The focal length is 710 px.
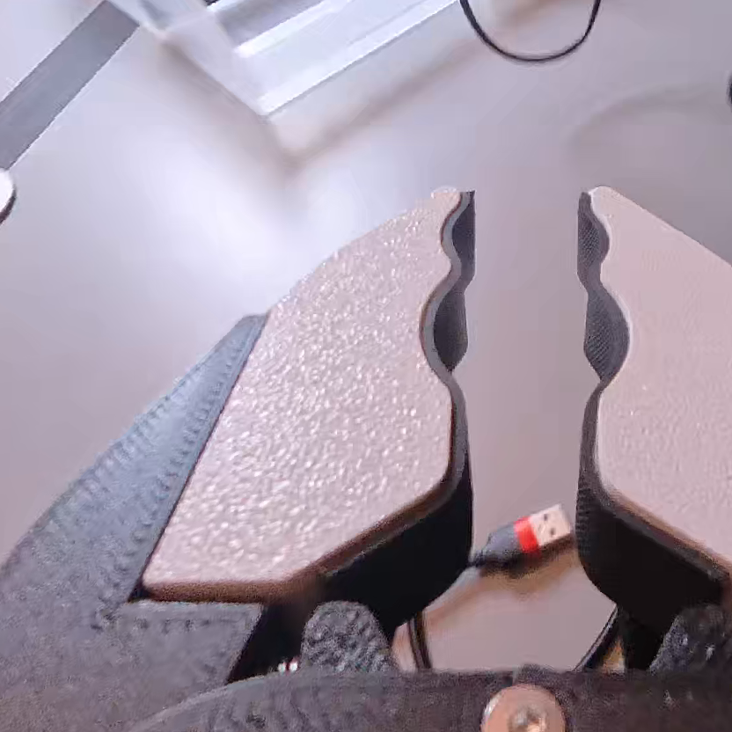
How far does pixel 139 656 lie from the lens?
0.07 meters

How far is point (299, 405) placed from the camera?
8.7 centimetres

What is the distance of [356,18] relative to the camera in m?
0.40

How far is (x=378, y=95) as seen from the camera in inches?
16.48

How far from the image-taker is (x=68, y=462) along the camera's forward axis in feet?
1.09

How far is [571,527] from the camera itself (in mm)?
259

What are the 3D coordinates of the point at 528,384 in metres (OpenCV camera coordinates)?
(0.071, 0.006, 0.293)

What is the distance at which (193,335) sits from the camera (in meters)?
0.35

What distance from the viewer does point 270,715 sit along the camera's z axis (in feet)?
0.19

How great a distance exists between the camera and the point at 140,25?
0.52 meters
